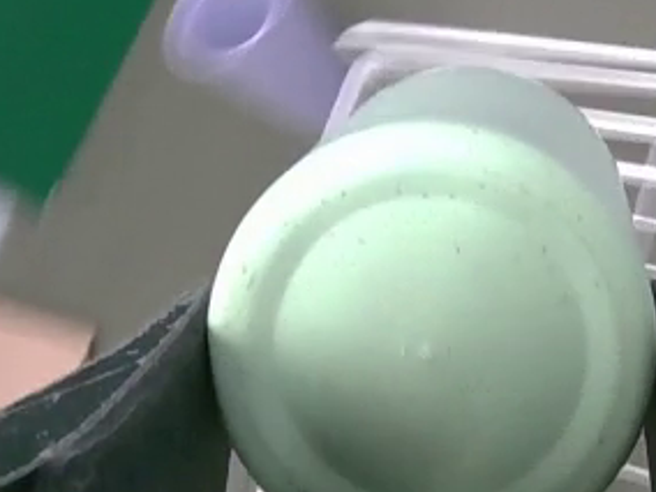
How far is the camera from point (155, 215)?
2.435 ft

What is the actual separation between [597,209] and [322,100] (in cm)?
53.7

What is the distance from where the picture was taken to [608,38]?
1.919 feet

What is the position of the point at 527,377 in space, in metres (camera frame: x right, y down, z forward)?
(0.026, 0.017, 0.117)

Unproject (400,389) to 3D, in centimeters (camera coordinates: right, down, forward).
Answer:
(1.0, 1.9, 12.0)

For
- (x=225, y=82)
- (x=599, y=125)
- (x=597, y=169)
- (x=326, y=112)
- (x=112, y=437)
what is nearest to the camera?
(x=112, y=437)

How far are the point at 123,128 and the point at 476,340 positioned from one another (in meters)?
0.722

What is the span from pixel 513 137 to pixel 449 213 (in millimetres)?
14

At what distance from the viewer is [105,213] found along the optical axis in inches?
30.45

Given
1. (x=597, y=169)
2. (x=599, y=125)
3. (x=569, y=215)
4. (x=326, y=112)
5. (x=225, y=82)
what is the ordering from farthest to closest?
(x=326, y=112)
(x=225, y=82)
(x=599, y=125)
(x=597, y=169)
(x=569, y=215)

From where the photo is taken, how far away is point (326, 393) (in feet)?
0.400

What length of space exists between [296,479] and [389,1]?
0.619 metres

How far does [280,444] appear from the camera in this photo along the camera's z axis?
0.126 m

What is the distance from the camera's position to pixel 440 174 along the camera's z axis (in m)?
0.114

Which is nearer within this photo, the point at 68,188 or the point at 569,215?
the point at 569,215

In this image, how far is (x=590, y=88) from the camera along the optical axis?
22.75 inches

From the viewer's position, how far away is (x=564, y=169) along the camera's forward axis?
115 millimetres

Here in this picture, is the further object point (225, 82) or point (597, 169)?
point (225, 82)

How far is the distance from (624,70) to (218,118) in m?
0.335

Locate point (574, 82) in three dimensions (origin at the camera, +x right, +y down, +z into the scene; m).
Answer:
(0.164, -0.110, 0.585)

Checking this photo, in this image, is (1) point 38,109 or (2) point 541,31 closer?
(2) point 541,31

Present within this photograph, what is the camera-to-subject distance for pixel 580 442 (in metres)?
0.119

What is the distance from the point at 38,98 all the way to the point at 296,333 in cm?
71.5
